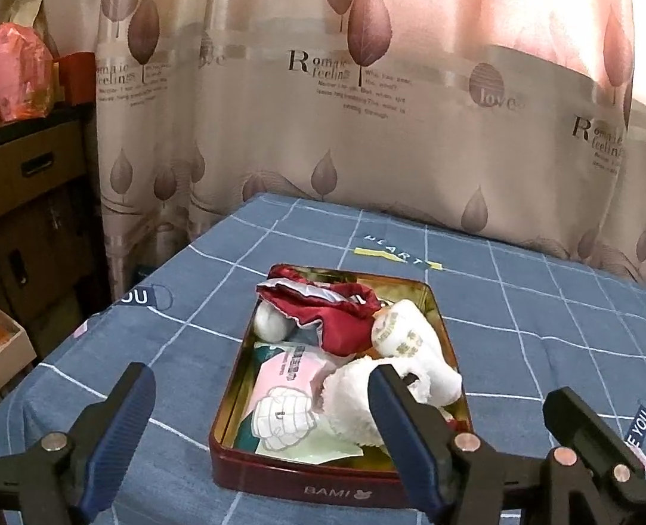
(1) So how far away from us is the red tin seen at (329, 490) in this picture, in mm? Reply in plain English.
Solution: That's 197 mm.
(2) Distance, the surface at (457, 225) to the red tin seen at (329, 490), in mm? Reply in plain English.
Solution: Estimated: 544 mm.
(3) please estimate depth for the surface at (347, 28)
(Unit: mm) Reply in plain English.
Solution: Maybe 530 mm.
